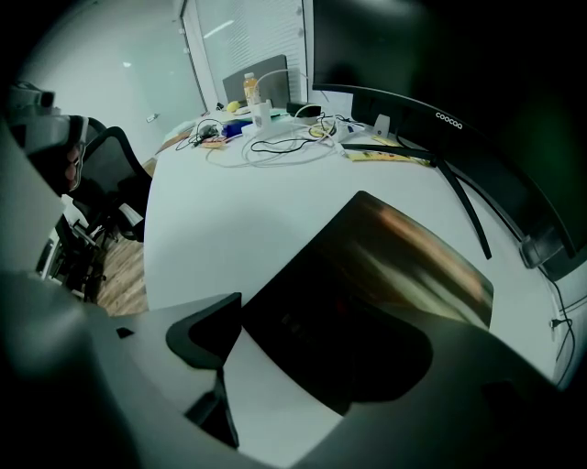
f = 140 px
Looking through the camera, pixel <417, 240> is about 125 mm away.
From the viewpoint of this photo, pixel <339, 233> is 139 mm away.
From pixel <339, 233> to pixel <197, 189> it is 244 mm.
